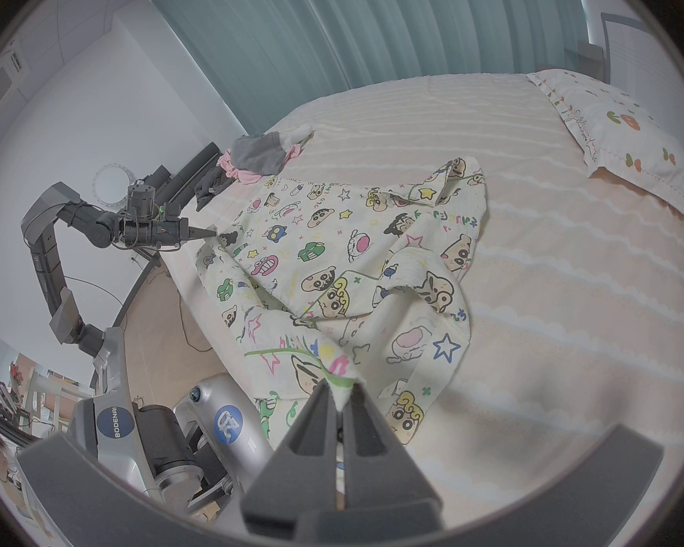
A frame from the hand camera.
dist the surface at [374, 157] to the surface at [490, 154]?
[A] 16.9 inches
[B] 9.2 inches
B
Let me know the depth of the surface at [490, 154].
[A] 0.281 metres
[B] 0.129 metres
A
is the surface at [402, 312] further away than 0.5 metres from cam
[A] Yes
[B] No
B
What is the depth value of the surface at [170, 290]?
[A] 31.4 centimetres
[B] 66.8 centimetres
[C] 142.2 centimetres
C
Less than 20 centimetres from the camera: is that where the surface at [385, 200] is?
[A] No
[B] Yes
A
